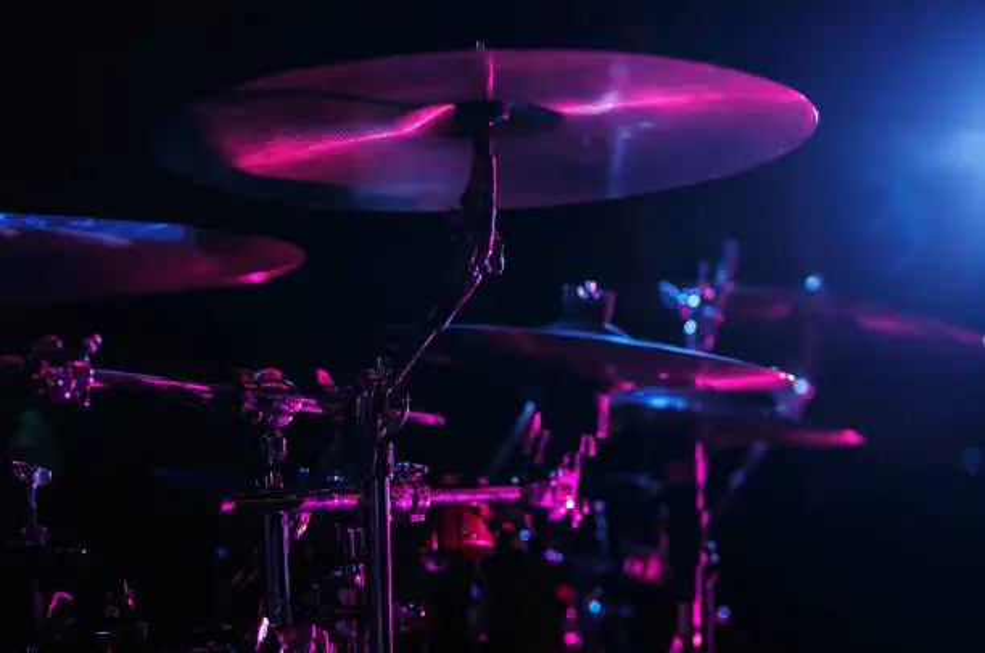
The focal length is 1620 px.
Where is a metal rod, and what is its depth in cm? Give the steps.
Location: (358, 499)
Edge pixels: (222, 505), (525, 492)
Apparent size = √((525 - 222)² + (505 - 492)²) = 303 px
Real size ≈ 25.0 cm
Depth = focal length · real size / apparent size = 1620 · 25.0 / 303 = 133.7 cm
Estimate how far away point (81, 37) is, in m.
1.57
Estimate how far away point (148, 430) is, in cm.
183.3
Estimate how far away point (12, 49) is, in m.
1.54
